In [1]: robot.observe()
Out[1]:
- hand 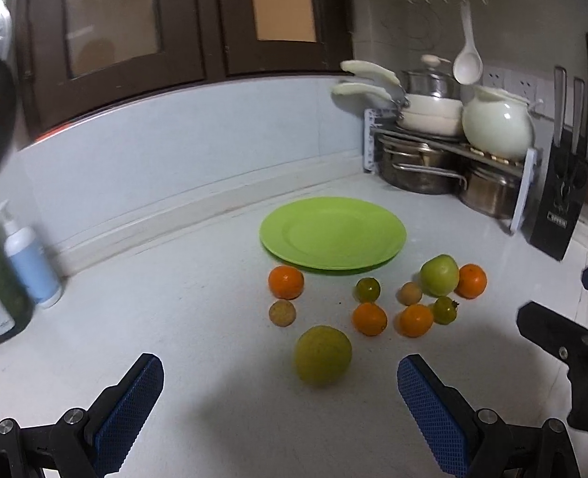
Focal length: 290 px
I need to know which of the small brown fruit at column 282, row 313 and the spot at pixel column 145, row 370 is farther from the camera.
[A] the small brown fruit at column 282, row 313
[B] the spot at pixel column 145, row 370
[A]
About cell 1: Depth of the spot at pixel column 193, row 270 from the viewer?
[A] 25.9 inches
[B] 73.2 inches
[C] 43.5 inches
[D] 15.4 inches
[D]
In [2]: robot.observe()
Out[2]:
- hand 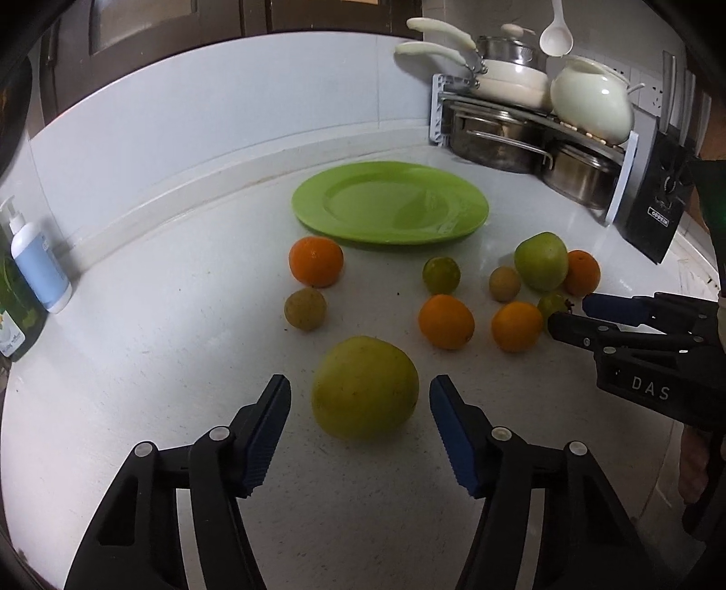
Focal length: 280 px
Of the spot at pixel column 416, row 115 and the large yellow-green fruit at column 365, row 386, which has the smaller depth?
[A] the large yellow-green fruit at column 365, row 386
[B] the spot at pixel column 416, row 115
[A]
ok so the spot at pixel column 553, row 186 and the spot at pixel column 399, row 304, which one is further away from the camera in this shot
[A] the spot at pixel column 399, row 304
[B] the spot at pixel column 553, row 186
[B]
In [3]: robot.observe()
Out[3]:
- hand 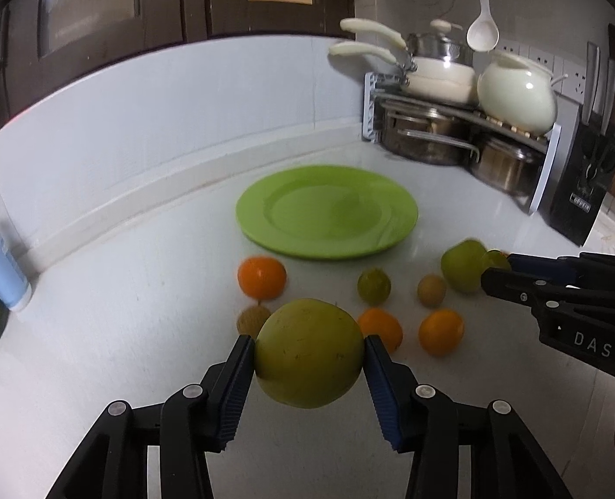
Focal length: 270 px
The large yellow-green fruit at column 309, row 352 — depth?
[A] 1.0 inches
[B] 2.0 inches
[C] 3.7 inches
[C]
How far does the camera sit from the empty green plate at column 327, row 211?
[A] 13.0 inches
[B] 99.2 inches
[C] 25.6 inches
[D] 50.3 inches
[A]
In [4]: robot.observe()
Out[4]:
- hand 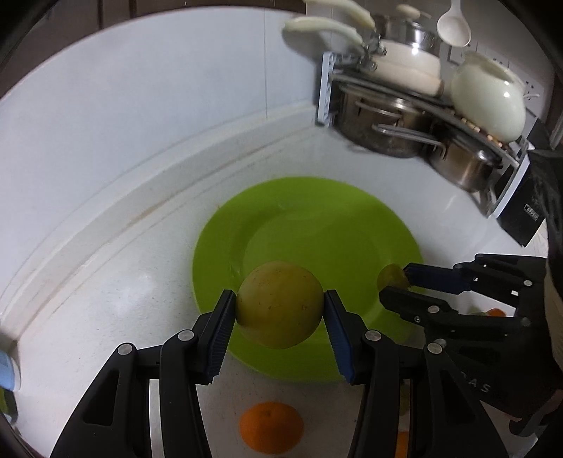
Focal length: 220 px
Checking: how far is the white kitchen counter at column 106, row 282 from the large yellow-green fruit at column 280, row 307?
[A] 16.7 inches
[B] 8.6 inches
[B]
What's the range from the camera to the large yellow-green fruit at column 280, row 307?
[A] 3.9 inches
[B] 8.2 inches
[A]
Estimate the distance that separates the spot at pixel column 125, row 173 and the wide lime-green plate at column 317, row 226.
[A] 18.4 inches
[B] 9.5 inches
[B]
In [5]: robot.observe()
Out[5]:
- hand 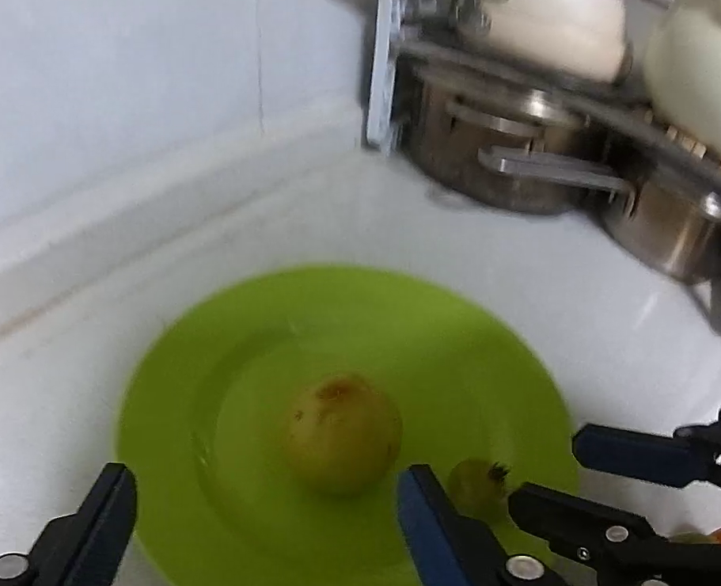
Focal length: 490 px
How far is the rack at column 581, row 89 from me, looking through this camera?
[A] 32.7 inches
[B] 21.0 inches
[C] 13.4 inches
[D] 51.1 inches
[C]
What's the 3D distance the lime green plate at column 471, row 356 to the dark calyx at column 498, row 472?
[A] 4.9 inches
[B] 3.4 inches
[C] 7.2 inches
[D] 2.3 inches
[B]
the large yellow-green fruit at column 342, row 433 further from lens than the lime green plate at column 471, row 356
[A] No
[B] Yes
[A]
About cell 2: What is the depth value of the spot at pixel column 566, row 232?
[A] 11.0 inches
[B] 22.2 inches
[A]
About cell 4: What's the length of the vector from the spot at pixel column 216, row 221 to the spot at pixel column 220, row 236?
0.8 inches
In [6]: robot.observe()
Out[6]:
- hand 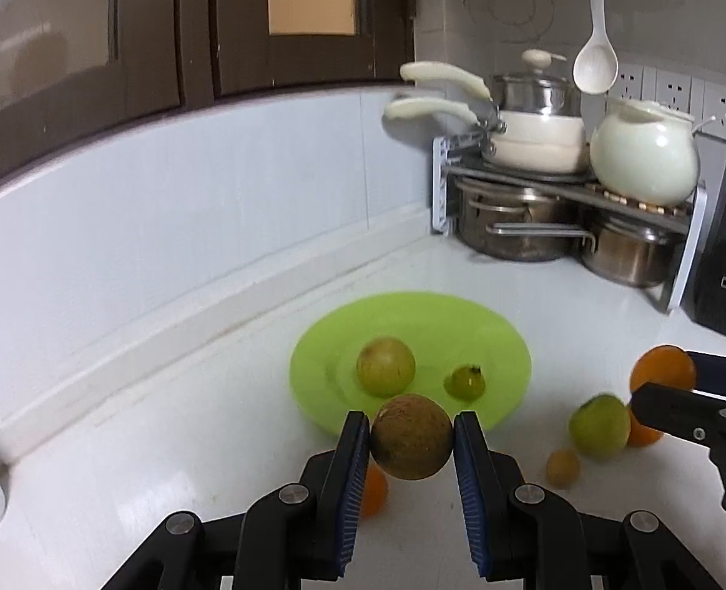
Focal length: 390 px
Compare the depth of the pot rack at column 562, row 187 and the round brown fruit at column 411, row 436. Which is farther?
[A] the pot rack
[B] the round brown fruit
[A]
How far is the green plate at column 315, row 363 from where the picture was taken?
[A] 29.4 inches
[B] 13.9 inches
[B]
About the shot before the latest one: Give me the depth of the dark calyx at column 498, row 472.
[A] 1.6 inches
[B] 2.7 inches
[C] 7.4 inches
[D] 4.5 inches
[C]
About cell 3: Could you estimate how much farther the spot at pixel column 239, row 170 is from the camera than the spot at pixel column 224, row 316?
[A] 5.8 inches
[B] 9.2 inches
[B]
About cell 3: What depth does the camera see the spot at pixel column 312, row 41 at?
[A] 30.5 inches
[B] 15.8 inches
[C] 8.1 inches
[B]
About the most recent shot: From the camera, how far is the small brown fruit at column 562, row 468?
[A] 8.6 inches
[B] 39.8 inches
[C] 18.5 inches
[A]
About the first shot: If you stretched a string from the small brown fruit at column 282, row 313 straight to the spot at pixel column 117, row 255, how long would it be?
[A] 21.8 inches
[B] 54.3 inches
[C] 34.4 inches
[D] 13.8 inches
[D]
